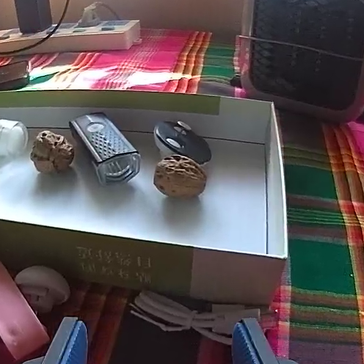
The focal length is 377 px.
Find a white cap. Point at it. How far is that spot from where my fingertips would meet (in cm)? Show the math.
Where the fingertips would meet: at (158, 336), depth ~ 12.9 cm
White cap: at (43, 284), depth ~ 15.7 cm
Ahead = object depth - fingertip depth = 15.7 - 12.9 = 2.8 cm
Right of the fingertips ~ -5.0 cm
Down from the fingertips ~ -1.4 cm
Straight-line distance = sqrt(ahead**2 + right**2 + down**2) = sqrt(2.8**2 + (-5.0)**2 + (-1.4)**2) = 5.9 cm
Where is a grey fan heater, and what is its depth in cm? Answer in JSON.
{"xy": [312, 37], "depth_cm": 25.1}
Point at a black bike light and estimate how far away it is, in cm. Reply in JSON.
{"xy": [104, 150], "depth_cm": 22.4}
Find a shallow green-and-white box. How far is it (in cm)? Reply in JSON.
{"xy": [239, 271], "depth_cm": 15.1}
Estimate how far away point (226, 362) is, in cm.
15.1
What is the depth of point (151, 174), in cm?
24.1
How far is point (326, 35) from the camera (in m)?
0.244
